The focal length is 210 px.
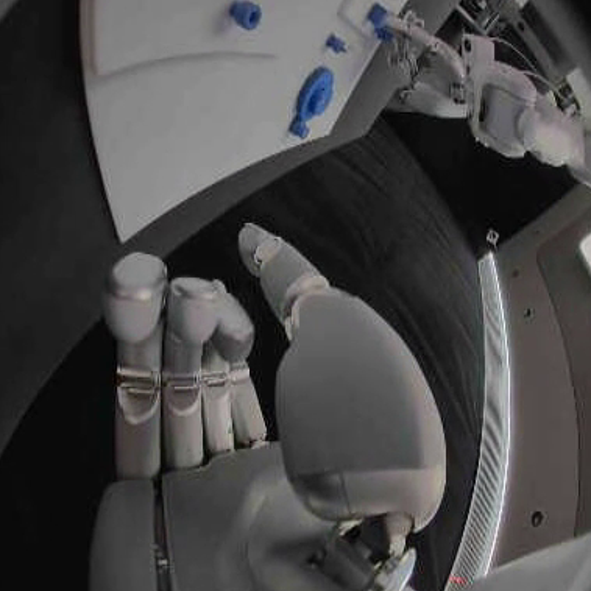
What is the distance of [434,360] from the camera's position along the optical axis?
113.7cm

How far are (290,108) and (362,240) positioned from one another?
97.1 centimetres

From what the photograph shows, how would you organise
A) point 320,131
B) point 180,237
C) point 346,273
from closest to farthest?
1. point 180,237
2. point 320,131
3. point 346,273

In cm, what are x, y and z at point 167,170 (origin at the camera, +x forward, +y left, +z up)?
(13.4, 9.5, 8.1)

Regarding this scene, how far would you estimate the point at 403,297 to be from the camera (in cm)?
114.0

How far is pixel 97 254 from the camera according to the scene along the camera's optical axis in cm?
12.1

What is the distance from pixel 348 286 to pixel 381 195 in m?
0.76

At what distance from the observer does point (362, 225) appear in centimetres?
115.4

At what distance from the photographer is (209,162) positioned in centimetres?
17.2

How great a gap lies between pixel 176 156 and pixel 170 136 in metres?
0.02

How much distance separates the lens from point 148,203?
137mm

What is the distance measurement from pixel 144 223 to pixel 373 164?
5.619ft

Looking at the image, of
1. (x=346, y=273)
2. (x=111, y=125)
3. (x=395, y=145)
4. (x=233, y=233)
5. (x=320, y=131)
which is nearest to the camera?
(x=111, y=125)

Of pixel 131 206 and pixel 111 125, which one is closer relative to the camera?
pixel 111 125

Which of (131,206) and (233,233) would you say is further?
(233,233)

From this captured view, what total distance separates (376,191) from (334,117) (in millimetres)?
1187

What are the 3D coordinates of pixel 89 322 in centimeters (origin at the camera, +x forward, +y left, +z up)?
(14.5, 20.6, -1.5)

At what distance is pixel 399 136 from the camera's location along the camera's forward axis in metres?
2.14

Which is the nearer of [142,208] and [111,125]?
[111,125]

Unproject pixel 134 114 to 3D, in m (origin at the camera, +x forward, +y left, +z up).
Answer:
(0.081, 0.086, 0.086)

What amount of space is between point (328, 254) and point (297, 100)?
0.77 m

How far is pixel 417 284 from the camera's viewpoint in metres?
1.26

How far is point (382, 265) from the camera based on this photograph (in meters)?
1.13
